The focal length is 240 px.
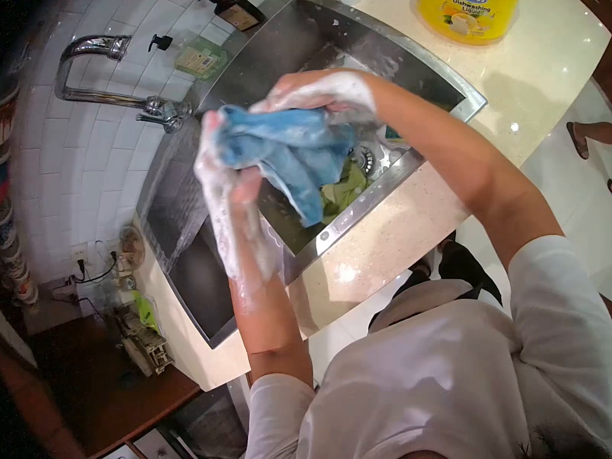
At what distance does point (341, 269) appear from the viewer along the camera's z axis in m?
0.352

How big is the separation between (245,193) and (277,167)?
2.26 inches

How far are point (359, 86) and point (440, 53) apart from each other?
0.193 meters

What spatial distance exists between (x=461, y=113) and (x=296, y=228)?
1.319ft

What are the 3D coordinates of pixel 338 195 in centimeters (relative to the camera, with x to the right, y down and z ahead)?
(6.6, -7.1, 48.4)

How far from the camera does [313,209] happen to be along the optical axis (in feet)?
1.173

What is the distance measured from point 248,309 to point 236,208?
0.126 m

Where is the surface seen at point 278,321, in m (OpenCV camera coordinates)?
(-0.038, 0.117, 0.288)

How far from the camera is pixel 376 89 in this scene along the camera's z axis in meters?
0.195

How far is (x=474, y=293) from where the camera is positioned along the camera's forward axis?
0.303 meters

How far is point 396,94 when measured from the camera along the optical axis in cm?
18.8

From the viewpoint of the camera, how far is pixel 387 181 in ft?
0.994

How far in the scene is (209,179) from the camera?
0.239 m

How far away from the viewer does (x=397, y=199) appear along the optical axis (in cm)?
30.0

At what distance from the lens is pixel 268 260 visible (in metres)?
0.294

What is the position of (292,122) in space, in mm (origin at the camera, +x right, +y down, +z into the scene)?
(-17, -119, 245)
